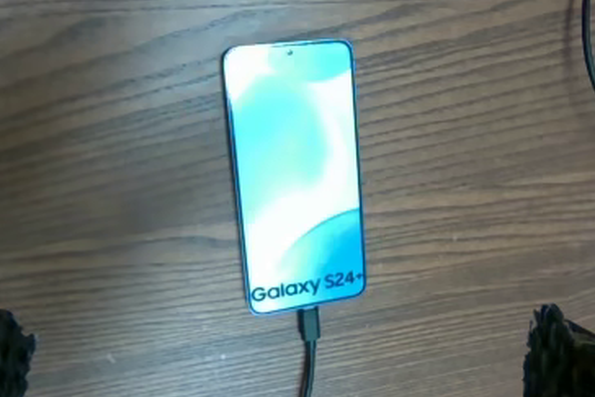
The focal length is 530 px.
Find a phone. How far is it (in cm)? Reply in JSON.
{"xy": [286, 79], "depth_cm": 30.0}
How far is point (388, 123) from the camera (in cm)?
33.0
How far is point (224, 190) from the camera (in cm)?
31.0
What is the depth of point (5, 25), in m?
0.27
